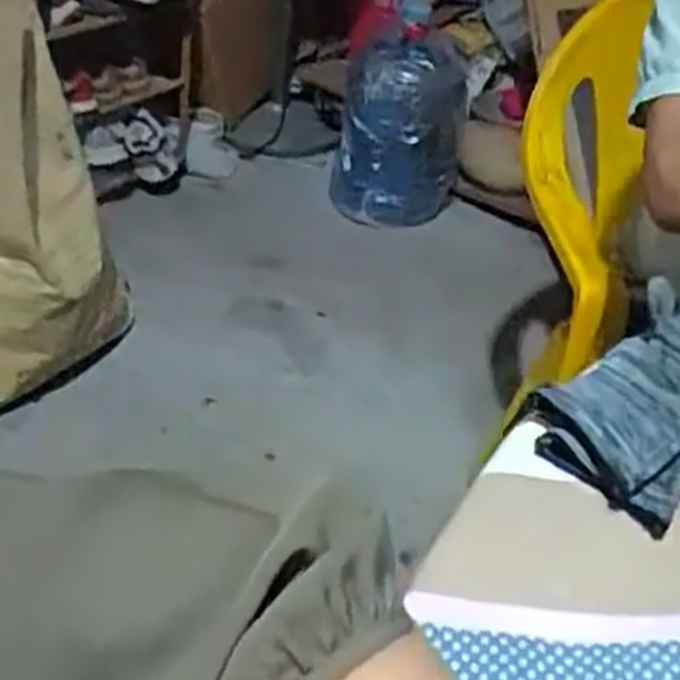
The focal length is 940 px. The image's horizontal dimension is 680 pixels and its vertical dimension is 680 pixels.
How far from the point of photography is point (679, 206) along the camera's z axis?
0.729 m

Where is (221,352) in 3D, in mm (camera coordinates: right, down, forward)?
(-256, 26, 2047)

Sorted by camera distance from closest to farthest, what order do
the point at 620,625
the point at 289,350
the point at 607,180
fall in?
the point at 620,625
the point at 607,180
the point at 289,350

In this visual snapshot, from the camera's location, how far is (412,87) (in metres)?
2.215

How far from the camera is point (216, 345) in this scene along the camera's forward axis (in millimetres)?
2042

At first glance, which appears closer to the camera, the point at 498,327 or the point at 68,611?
the point at 68,611

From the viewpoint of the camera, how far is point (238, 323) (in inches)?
80.34

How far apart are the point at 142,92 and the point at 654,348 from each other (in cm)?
206.3

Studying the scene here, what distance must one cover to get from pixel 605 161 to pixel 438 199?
3.571 ft

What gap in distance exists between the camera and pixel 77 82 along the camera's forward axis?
7.064ft

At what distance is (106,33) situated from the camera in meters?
2.133

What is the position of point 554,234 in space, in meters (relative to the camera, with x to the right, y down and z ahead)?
(0.244, -0.121, 1.073)

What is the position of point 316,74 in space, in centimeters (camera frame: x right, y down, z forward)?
(-7.2, -80.0, 279.6)

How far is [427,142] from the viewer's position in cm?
235.4

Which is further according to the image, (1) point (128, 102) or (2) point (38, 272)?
(1) point (128, 102)

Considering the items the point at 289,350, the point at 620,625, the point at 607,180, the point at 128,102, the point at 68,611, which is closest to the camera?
the point at 68,611

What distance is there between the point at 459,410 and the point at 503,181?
719mm

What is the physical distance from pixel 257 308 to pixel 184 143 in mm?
728

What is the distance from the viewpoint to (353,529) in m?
0.276

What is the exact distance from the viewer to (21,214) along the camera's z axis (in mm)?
1441

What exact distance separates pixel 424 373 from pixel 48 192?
88.0 centimetres

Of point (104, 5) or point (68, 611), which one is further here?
point (104, 5)

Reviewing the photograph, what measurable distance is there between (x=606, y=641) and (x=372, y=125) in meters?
2.133
